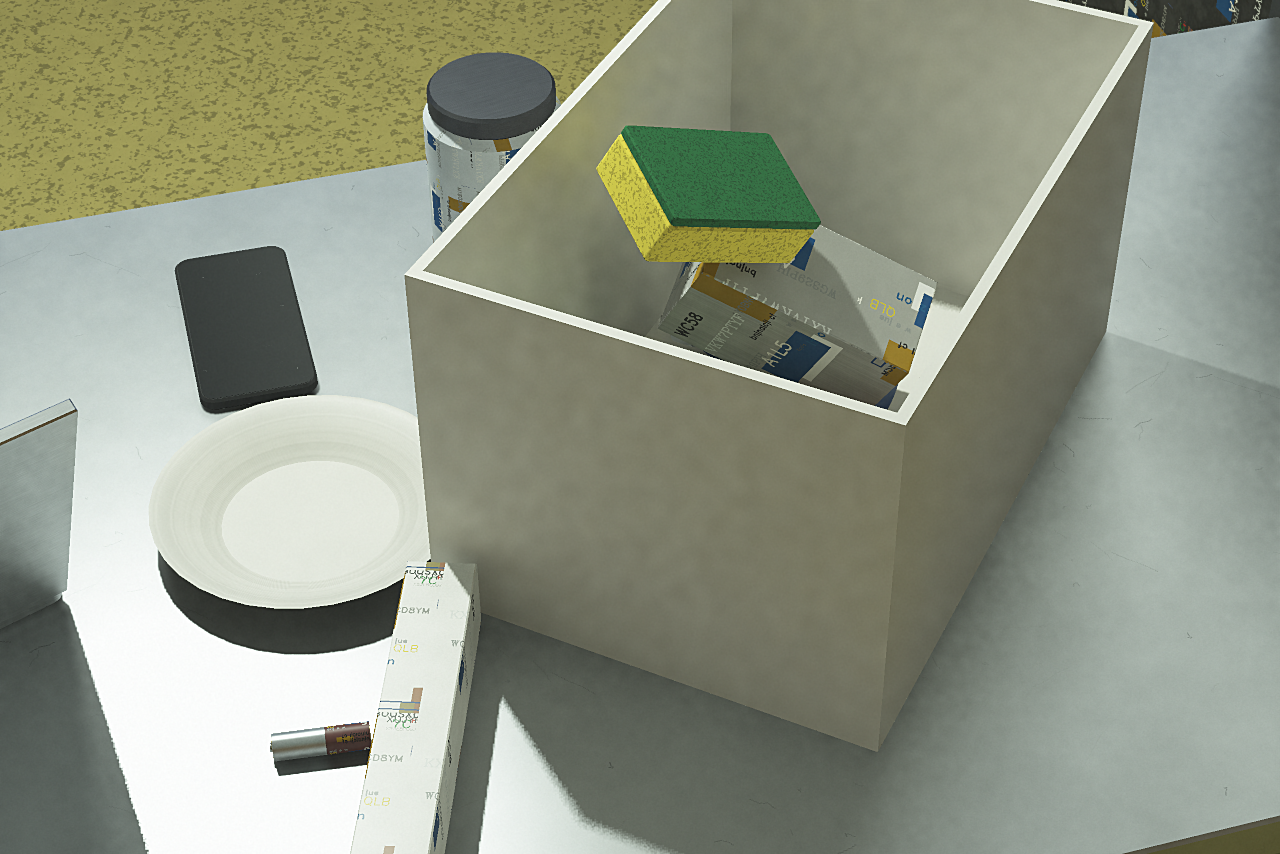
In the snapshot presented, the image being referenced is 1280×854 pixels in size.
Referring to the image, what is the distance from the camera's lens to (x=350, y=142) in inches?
109.27

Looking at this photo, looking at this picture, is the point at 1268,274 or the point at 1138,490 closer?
the point at 1138,490

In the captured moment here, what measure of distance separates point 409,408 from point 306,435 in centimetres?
6.8

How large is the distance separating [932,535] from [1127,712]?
150mm

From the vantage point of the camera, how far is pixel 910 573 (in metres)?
1.155

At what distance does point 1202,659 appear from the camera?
4.104ft

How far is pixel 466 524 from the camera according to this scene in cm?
124.2

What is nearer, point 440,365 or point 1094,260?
point 440,365

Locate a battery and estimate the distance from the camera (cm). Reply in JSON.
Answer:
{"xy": [320, 741], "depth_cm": 119.7}

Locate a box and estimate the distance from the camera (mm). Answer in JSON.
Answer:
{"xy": [807, 316], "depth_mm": 1277}

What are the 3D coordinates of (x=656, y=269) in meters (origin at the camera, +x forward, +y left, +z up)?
(1.441, -0.010, 0.096)

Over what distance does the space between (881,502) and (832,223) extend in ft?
1.426

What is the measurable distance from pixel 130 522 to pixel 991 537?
1.590 feet

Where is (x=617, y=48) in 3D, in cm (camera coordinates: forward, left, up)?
(130.2, 1.2, 20.8)

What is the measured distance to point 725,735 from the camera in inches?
47.78

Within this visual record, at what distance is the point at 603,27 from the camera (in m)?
2.964

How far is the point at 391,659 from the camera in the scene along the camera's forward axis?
3.921 feet

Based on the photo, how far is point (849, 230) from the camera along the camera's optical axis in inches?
58.88
